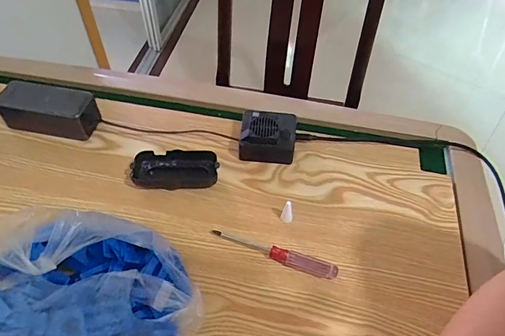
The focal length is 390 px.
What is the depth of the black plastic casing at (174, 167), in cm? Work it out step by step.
Opposite edges: (130, 166), (219, 166)
Actual size across the view ≈ 11.9 cm
Apparent size = 219 - 130 = 89 px
Distance from the camera = focal length * actual size / apparent size = 390 * 11.9 / 89 = 52.1 cm
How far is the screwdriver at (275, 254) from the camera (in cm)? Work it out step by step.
Opposite edges: (210, 232), (338, 274)
Actual size across the view ≈ 15.6 cm
Apparent size = sqrt((338 - 210)^2 + (274 - 232)^2) = 135 px
Distance from the camera = focal length * actual size / apparent size = 390 * 15.6 / 135 = 45.1 cm
